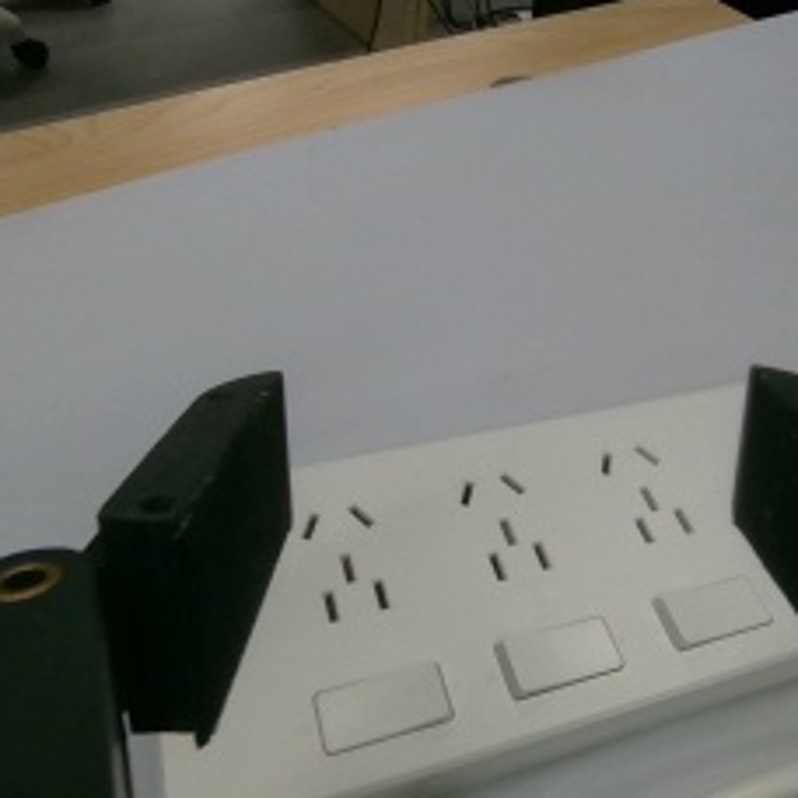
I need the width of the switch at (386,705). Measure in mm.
13 millimetres
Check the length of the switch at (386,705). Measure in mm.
30 millimetres
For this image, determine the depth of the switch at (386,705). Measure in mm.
170 millimetres
